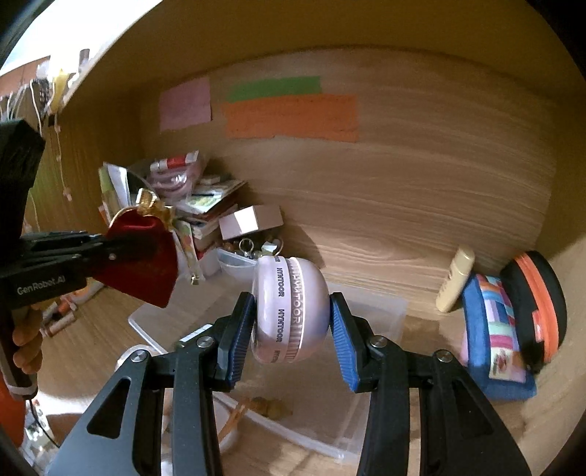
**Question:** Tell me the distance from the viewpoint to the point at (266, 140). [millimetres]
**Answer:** Around 312 mm.

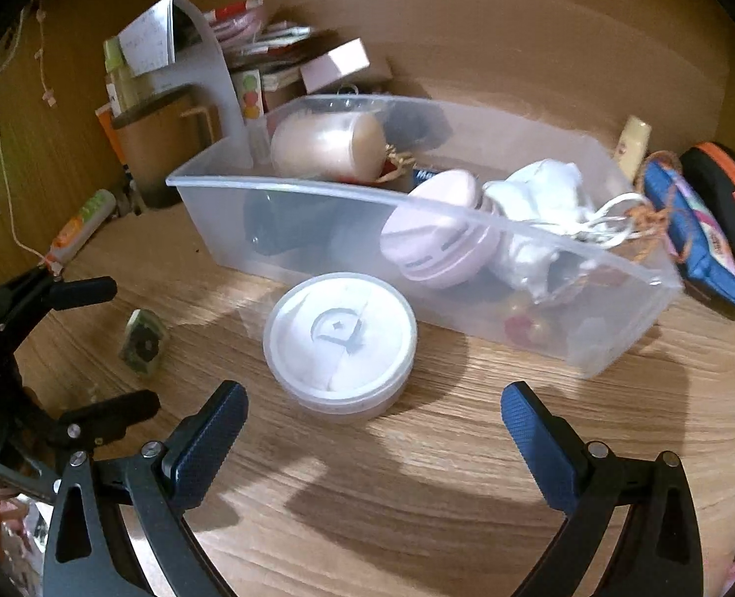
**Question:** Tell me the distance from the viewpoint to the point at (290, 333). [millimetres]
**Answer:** Around 125 mm.

